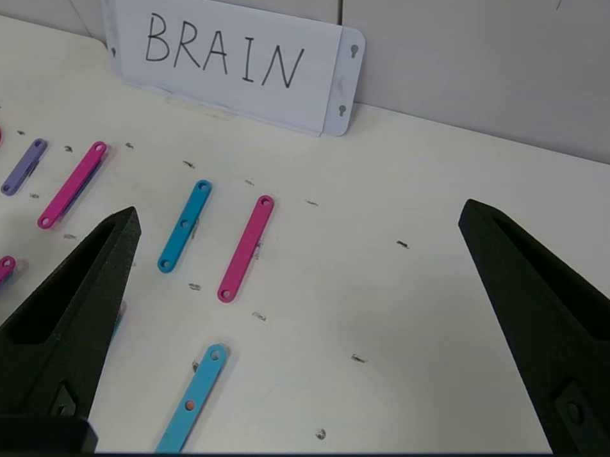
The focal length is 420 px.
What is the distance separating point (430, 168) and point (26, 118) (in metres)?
0.54

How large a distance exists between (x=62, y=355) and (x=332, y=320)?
1.139ft

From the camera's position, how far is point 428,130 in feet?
1.66

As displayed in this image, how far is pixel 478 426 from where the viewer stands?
0.37 meters

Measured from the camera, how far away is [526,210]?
457 mm

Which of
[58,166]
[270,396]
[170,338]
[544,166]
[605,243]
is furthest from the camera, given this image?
[58,166]

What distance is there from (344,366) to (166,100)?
40.7 cm

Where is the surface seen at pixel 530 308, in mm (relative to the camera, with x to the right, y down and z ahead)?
(54, 19, 105)

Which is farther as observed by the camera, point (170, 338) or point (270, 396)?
point (170, 338)

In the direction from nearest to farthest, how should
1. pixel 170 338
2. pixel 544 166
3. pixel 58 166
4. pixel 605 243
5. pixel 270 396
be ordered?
pixel 270 396 < pixel 170 338 < pixel 605 243 < pixel 544 166 < pixel 58 166

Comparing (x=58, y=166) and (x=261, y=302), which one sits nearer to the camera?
(x=261, y=302)

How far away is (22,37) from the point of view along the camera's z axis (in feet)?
2.04

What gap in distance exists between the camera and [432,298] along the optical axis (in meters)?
0.42

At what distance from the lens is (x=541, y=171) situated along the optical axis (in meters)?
0.48

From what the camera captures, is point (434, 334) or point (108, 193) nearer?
point (434, 334)

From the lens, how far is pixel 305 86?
48.4 centimetres

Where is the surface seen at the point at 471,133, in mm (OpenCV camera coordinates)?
(190, -110, 502)

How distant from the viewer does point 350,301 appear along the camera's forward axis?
1.388 ft

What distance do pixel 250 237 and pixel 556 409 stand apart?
375 millimetres

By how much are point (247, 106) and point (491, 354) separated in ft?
1.26

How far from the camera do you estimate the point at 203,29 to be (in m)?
0.49

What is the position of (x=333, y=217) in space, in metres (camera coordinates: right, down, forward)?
(0.030, -0.012, 0.464)

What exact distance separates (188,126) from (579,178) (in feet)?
1.49
